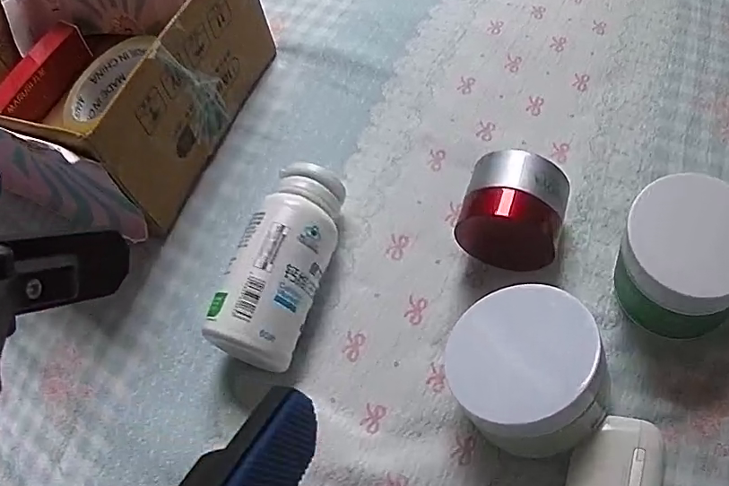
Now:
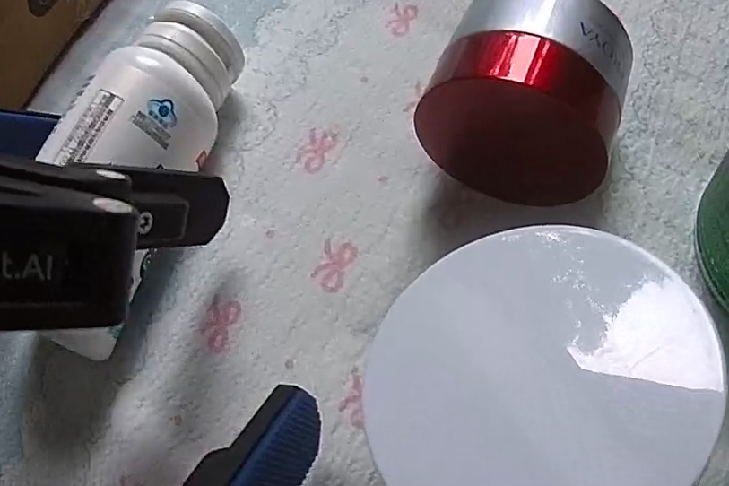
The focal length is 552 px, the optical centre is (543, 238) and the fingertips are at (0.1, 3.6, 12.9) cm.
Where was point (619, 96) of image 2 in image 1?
[560, 213]
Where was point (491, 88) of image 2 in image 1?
[491, 219]
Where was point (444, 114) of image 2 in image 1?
[469, 230]
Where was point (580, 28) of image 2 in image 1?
[535, 180]
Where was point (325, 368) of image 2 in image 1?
[417, 364]
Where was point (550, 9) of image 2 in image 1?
[519, 171]
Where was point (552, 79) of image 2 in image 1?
[522, 213]
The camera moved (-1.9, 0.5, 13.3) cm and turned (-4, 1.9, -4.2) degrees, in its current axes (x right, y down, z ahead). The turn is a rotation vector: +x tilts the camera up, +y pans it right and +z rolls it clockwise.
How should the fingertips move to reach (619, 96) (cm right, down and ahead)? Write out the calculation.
Match in image 1: (560, 213)
Lens distortion: small
With the camera's turn undone = (560, 213) rotated by (4, -1.9, 4.2) degrees = (545, 175)
Parallax in y = 175 − 96 = 79 px
Pixels from centre = 175 − 238 = -63 px
Depth = (focal length × move down − pixels from centre × move ahead) ÷ parallax = (552 × 0.5 − (-63) × 13.3) ÷ 79 = (276 − (-837.9)) ÷ 79 = 1113.9 ÷ 79 = 14.1 cm
Right of the camera ≈ 2.0 cm
Down from the camera ≈ -3.8 cm
From the fingertips = (right, down, depth) − fingertips = (2.0, -3.8, 14.1) − (0.1, 3.6, 12.9) = (1.9, -7.4, 1.2) cm
Between the fingers? no
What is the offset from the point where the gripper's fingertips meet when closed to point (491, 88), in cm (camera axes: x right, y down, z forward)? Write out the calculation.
Match in image 1: (491, 219)
Lens distortion: small
With the camera's turn undone = (491, 219) rotated by (4, -1.9, 4.2) degrees = (475, 176)
Parallax in y = 176 − 88 = 88 px
Pixels from centre = 176 − 238 = -62 px
Depth = (focal length × move down − pixels from centre × move ahead) ÷ parallax = (552 × 0.5 − (-62) × 13.3) ÷ 88 = (276 − (-824.6)) ÷ 88 = 1100.6 ÷ 88 = 12.5 cm
Right of the camera = (x − centre x) × depth ÷ focal length = (491 − 543) × 12.5 ÷ 552 = -1.2 cm
Down from the camera = (y − centre y) × depth ÷ focal length = (88 − 238) × 12.5 ÷ 552 = -3.4 cm
From the fingertips = (right, down, depth) − fingertips = (-1.2, -3.4, 12.5) − (0.1, 3.6, 12.9) = (-1.3, -7.0, -0.4) cm
Between the fingers? no
